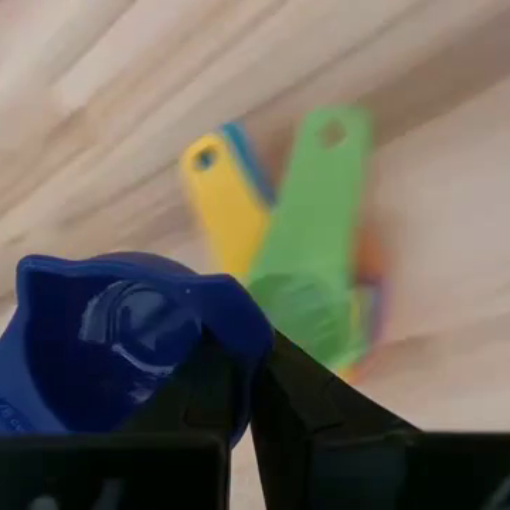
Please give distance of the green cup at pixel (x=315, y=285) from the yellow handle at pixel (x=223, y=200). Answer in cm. 6 centimetres.
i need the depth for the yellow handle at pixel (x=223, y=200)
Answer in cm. 23 centimetres.
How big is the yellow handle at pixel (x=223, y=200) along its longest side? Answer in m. 0.06 metres.
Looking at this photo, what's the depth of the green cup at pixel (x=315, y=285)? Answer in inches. 8 inches.
